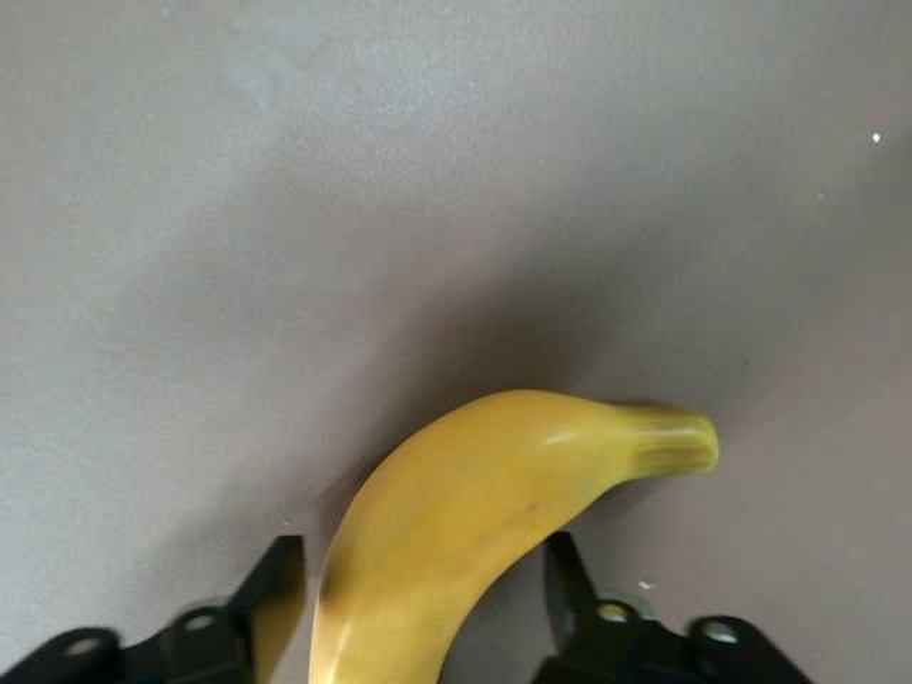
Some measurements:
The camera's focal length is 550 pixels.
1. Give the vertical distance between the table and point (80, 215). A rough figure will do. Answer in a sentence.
It's 0 centimetres up.
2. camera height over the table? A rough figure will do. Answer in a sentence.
It's 14 centimetres up.
